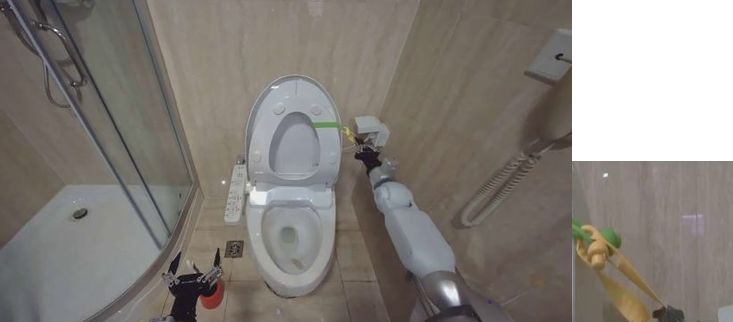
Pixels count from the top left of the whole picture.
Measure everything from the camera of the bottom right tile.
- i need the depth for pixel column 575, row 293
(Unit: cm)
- Pixel column 575, row 293 sits about 19 cm away.
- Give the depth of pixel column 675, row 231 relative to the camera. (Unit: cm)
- It's roughly 54 cm from the lens.
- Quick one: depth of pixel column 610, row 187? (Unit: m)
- About 0.56 m from the camera.
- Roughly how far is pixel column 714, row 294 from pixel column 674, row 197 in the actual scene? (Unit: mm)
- Around 197 mm, point to point.
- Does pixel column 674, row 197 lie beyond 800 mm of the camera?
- No.
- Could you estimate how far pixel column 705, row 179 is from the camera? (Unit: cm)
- Somewhere near 54 cm.
